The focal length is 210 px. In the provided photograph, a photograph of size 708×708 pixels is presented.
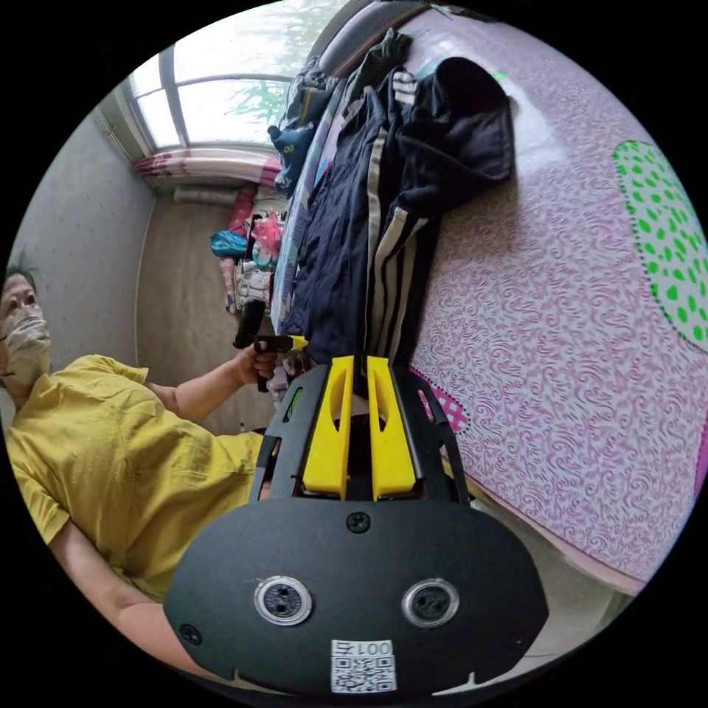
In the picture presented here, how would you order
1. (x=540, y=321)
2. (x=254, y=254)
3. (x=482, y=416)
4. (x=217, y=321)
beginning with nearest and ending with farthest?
1. (x=540, y=321)
2. (x=482, y=416)
3. (x=254, y=254)
4. (x=217, y=321)

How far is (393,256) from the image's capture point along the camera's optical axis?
0.296 meters

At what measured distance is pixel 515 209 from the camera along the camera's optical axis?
0.149 meters

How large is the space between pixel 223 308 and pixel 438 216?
362.6cm

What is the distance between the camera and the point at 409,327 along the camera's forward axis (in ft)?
1.038

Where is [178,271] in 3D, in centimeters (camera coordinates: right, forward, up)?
(-291.8, 245.7, 151.1)

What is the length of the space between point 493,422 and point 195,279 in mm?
3986

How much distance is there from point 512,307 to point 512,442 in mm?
135

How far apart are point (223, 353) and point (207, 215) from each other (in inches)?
93.19

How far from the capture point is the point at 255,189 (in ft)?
7.321

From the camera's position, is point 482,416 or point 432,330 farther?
point 432,330

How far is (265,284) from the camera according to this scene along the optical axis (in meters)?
1.986

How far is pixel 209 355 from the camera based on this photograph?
296.9 cm

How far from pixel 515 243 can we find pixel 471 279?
2.70 inches

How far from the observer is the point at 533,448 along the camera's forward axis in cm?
14.5

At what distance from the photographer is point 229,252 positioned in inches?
93.65

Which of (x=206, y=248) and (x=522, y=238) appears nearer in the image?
(x=522, y=238)

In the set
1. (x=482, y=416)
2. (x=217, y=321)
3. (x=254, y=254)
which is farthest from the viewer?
(x=217, y=321)

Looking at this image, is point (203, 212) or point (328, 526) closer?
point (328, 526)

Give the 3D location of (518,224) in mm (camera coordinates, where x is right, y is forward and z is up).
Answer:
(171, 151, 148)

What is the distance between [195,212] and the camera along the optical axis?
2.240 meters

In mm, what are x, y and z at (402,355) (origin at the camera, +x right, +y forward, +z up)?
(73, 334, 14)

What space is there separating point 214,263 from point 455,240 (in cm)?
377.8
